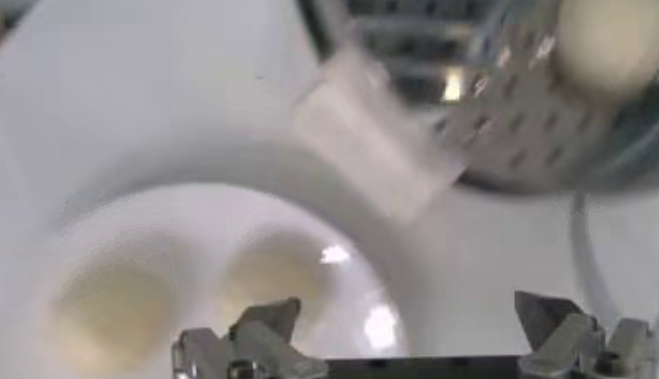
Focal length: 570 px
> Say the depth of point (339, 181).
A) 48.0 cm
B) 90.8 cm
A)
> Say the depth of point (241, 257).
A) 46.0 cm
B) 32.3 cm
A)
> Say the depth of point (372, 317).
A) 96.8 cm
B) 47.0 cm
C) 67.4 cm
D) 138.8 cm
B)
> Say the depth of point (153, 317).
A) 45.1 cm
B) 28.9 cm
A)
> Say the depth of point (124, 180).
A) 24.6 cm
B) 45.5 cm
B)
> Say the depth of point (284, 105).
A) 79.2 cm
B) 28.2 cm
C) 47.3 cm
C)
